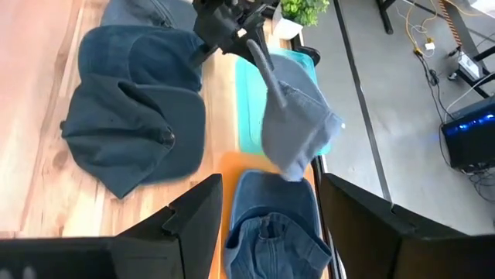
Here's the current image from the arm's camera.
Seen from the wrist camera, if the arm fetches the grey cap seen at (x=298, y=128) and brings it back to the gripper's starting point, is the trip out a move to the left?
no
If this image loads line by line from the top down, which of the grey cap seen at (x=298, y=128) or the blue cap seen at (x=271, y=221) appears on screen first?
the grey cap
